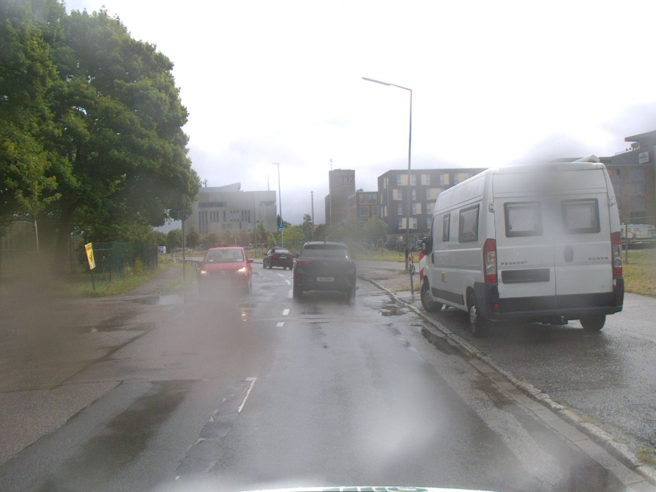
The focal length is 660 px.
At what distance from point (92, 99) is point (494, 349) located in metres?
28.2

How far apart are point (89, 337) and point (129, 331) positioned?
0.71 meters

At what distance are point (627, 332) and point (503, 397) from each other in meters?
2.13

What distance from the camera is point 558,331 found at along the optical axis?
10.1 m

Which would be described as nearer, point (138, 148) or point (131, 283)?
point (131, 283)

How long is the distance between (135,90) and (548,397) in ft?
101

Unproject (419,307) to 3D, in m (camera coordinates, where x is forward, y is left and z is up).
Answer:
(15.17, -2.10, -1.34)

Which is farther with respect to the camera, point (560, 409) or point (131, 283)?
point (131, 283)

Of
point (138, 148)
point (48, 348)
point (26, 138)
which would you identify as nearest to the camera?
point (48, 348)

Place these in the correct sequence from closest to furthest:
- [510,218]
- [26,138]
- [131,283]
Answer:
1. [510,218]
2. [26,138]
3. [131,283]

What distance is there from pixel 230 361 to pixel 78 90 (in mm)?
27436

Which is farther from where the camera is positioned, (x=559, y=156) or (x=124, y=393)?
(x=559, y=156)

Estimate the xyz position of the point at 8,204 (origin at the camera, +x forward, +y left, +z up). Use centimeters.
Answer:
(3625, 1733, 214)

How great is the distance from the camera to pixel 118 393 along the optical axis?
689 cm

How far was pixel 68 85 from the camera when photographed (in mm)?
31584

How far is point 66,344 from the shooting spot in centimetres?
1086

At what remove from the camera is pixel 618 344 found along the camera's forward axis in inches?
342

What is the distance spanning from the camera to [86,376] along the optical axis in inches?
315

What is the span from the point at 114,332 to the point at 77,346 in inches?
65.3

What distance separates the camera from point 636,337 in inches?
364

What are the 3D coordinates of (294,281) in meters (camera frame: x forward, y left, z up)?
(17.76, 0.89, -0.92)

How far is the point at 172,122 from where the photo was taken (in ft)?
114

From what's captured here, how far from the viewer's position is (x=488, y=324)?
992cm
